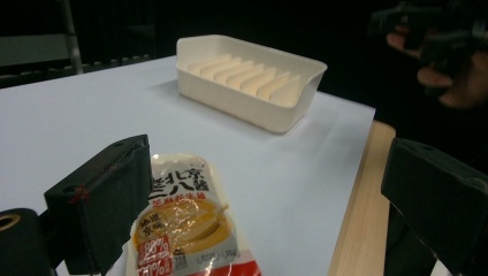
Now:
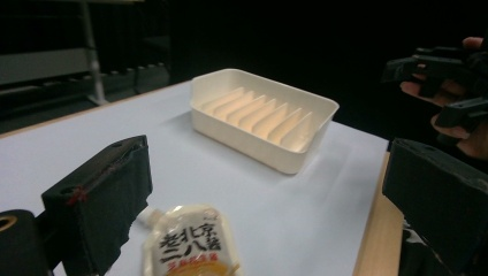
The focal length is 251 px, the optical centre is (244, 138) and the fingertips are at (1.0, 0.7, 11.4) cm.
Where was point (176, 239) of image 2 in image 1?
[162, 182]
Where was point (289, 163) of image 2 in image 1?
[278, 121]
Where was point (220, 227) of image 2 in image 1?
[208, 173]
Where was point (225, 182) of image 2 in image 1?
[212, 138]
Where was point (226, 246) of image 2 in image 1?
[214, 189]
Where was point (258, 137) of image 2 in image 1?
[246, 94]
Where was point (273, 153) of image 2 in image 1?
[262, 111]
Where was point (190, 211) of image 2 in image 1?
[175, 158]
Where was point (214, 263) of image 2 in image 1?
[202, 201]
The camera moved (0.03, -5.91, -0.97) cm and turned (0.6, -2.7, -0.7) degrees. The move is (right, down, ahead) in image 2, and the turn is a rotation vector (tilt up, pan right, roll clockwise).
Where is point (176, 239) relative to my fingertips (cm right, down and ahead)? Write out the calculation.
Match in image 1: (162, 182)
Lens distortion: small
Corrected for the turn = (162, 182) rotated by (-0.6, 2.7, 0.7) degrees = (174, 183)
Disparity in y = 183 - 239 = -56 px
Pixels from centre = 183 - 138 = 45 px
Depth = (focal length × move down - pixels from centre × move ahead) / disparity = (251 × (-5.91) - 45 × (-0.97)) / (-56) = (-1483.41 - (-43.65)) / (-56) = -1439.76 / (-56) = 25.7 cm
Right of the camera ≈ -6.9 cm
Down from the camera ≈ 10.5 cm
From the fingertips = (right, down, depth) - fingertips = (-6.9, 10.5, 25.7) - (1.0, 0.7, 11.4) = (-7.9, 9.8, 14.3) cm
If I closed now, would that point be between the fingertips? no
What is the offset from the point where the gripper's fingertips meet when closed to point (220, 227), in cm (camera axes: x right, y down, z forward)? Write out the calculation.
Match in image 1: (208, 173)
Lens distortion: small
Corrected for the turn = (208, 173) rotated by (-0.6, 2.7, 0.7) degrees = (220, 175)
Disparity in y = 175 - 227 = -52 px
Pixels from centre = 175 - 138 = 37 px
Depth = (focal length × move down - pixels from centre × move ahead) / disparity = (251 × (-5.91) - 37 × (-0.97)) / (-52) = (-1483.41 - (-35.89)) / (-52) = -1447.52 / (-52) = 27.8 cm
Right of the camera = (x - centre x) × depth / focal length = (220 - 244) × 27.8 / 251 = -2.7 cm
Down from the camera = (y - centre y) × depth / focal length = (227 - 138) × 27.8 / 251 = 9.9 cm
From the fingertips = (right, down, depth) - fingertips = (-2.7, 9.9, 27.8) - (1.0, 0.7, 11.4) = (-3.7, 9.2, 16.4) cm
If I closed now, would that point be between the fingertips? no
